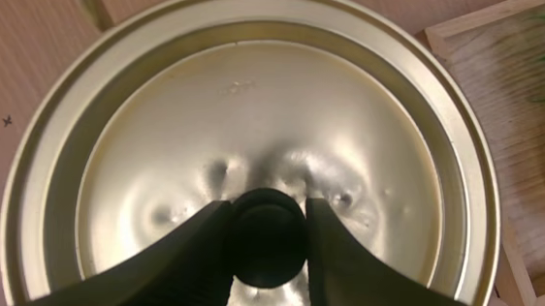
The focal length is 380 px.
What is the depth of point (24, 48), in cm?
19.1
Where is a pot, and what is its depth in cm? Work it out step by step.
Pixel: (240, 86)
Edges: (41, 105), (474, 116)
Span in the image = sqrt((474 - 41)**2 + (116 - 105)**2) = 433 px
Actual span ~ 14.8 cm
Distance from the camera = focal length * actual span / span in the image = 380 * 14.8 / 433 = 13.0 cm
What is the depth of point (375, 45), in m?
0.14
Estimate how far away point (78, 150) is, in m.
0.13
